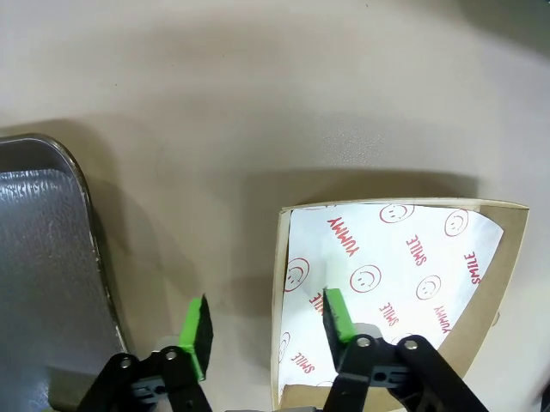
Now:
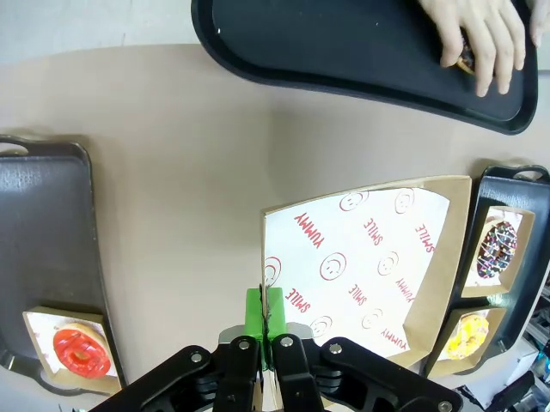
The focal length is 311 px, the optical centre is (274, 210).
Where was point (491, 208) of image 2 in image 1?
out of view
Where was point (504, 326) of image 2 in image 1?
out of view
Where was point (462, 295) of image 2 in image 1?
out of view
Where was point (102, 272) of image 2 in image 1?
hidden
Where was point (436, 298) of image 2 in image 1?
moved
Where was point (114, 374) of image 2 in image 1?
out of view
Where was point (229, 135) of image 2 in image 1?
[424, 113]
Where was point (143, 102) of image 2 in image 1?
[218, 29]
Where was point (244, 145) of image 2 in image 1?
[448, 137]
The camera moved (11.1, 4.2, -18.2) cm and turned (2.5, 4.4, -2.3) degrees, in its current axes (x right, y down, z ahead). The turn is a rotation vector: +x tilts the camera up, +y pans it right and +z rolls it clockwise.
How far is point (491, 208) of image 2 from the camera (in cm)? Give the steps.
Match in image 1: out of view, so can't triangulate
Estimated depth: about 35.8 cm
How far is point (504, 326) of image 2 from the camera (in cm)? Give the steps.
Match in image 1: out of view, so can't triangulate
Estimated depth: about 49.7 cm
